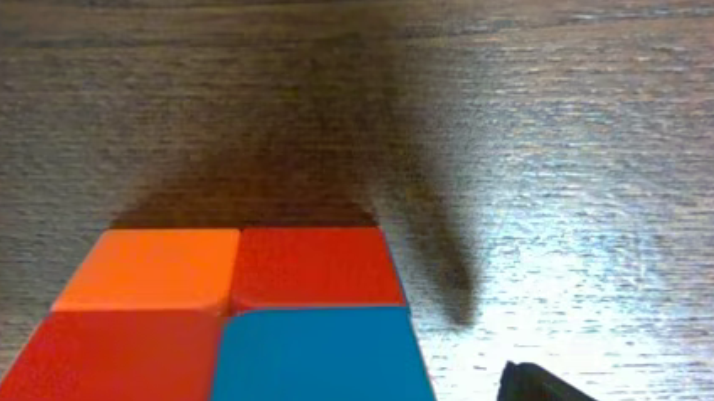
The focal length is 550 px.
closer to camera: the surface at [332, 322] or the surface at [686, 327]?
The surface at [332, 322].
How much farther from the viewer is the surface at [546, 329] than the surface at [516, 46]?
~23 mm.
i need the depth for the surface at [154, 103]
~86 mm.
Give me the direct distance from the surface at [319, 172] to the surface at [546, 329].
~55 mm.
